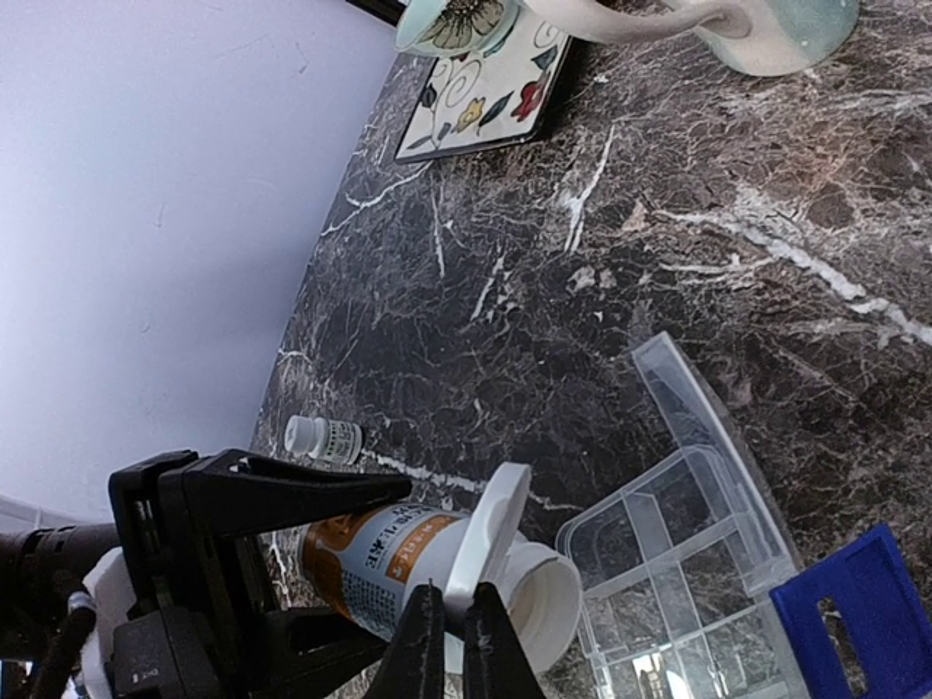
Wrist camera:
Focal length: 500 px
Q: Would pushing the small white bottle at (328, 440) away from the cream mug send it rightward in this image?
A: No.
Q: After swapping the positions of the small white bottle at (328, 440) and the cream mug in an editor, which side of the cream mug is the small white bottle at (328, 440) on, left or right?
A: Right.
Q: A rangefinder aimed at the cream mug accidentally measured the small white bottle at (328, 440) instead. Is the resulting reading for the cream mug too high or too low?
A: Too high.
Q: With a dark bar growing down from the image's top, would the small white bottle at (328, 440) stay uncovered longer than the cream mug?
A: Yes.
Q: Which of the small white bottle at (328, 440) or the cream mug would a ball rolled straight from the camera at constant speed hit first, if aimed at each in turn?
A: The cream mug.
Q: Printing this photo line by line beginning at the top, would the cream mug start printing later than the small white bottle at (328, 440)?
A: No.
